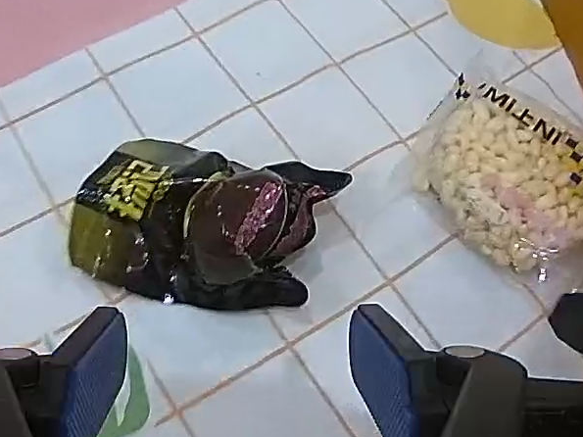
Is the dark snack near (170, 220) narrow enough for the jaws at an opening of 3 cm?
No

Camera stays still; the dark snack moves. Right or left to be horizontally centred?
Right

